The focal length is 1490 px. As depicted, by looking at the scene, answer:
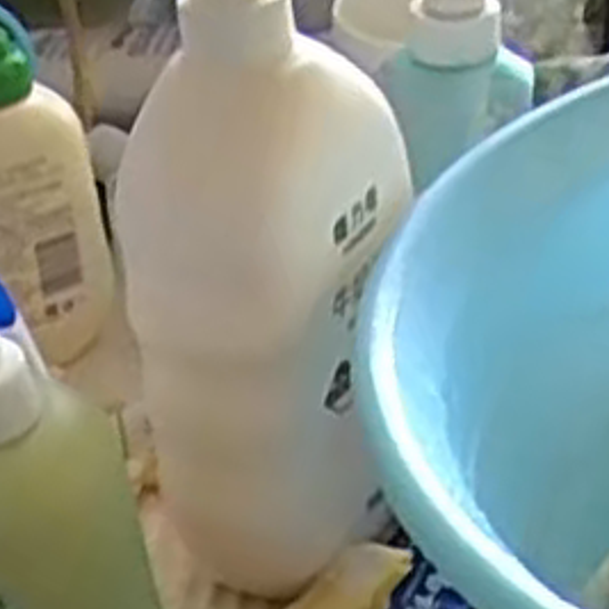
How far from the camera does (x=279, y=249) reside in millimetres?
474

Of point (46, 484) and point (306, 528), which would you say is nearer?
point (46, 484)

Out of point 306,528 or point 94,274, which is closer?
point 306,528

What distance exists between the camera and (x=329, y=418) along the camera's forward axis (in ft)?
1.629

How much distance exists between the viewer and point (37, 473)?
41.3 centimetres

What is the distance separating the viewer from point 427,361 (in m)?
0.462

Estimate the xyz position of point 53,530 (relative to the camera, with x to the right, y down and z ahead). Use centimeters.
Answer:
(-7.2, 6.5, 42.1)

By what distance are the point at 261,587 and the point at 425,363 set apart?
0.400 ft

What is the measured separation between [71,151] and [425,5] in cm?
15.1

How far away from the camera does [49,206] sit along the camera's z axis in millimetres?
603

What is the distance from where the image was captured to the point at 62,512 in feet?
1.380

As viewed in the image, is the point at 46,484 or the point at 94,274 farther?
the point at 94,274

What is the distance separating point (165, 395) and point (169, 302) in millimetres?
31

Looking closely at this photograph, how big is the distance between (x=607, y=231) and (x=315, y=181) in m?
0.139

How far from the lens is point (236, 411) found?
1.580ft

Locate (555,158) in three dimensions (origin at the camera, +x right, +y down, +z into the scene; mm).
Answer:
(90, -52, 544)

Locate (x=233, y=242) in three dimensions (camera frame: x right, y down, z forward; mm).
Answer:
(-22, -19, 470)

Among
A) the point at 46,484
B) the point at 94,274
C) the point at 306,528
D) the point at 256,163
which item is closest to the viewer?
the point at 46,484

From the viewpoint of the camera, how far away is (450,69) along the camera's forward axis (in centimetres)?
58.7

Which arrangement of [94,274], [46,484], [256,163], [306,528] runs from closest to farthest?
1. [46,484]
2. [256,163]
3. [306,528]
4. [94,274]

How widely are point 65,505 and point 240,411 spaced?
8.1 cm

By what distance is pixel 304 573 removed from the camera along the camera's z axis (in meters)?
0.524

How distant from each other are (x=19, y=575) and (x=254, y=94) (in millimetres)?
162
